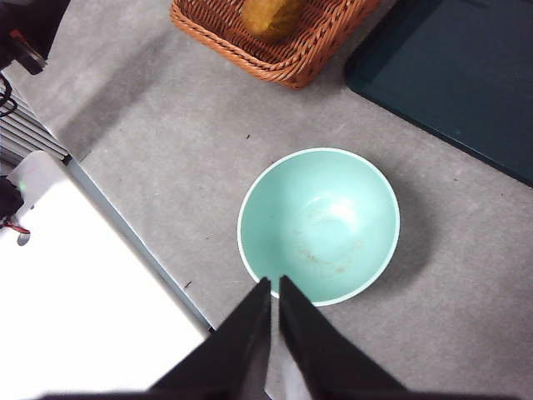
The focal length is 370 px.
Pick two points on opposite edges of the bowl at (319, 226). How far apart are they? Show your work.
True size ≈ 12.0 cm
Edge pixels: (242, 207), (396, 244)
Size in pixels = √((396 - 242)² + (244 - 207)²) = 158 px
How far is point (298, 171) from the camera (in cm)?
31.3
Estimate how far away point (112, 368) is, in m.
0.34
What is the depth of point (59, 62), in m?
0.54
